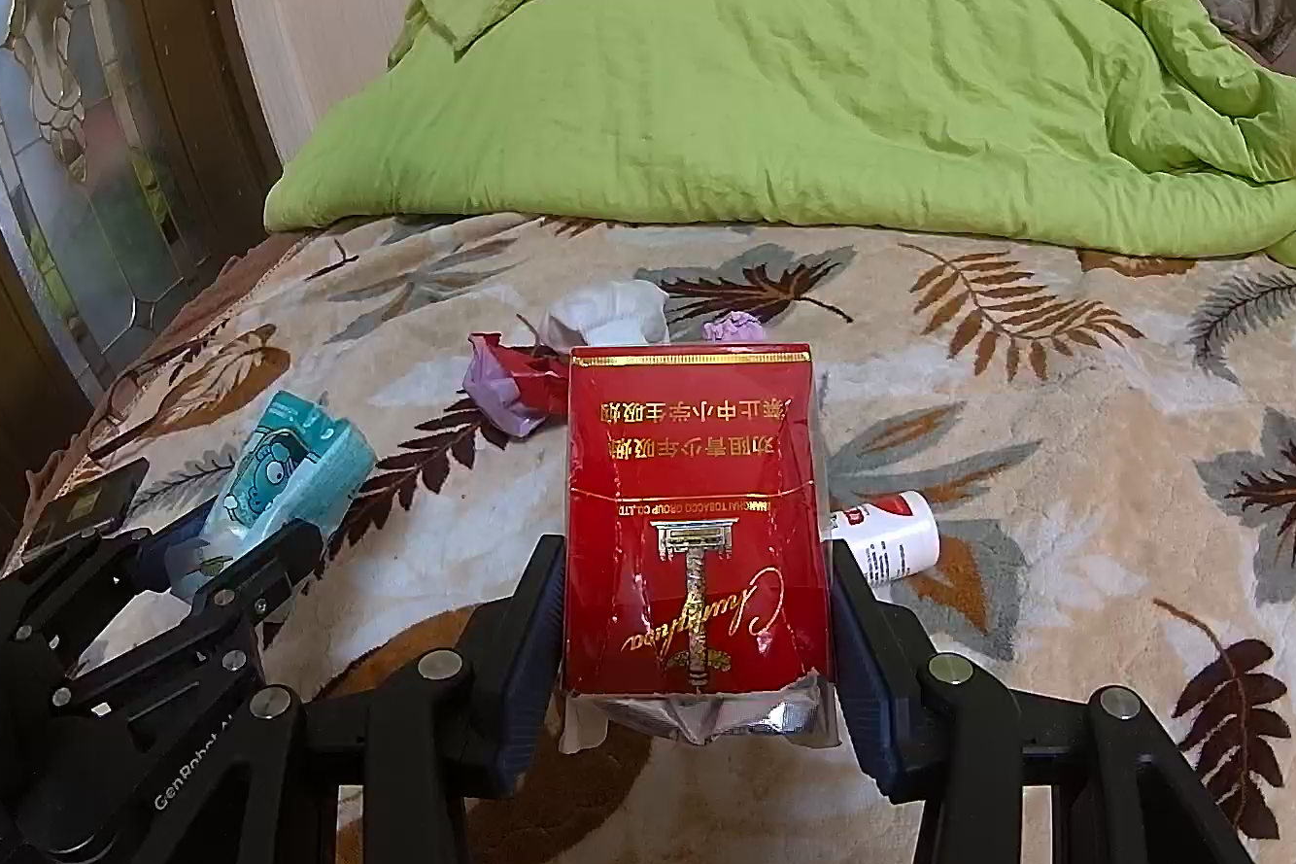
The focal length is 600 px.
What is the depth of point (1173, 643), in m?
0.149
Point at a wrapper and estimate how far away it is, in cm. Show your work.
Location: (698, 586)
Edges: (568, 542), (821, 542)
Size in pixels = 821 - 568 = 253 px
Real size ≈ 4.9 cm
Distance from the camera = focal length * real size / size in pixels = 600 * 4.9 / 253 = 11.6 cm
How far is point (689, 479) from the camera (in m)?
0.118
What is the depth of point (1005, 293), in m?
0.336
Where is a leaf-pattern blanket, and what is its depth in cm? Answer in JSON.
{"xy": [1194, 486], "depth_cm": 19.9}
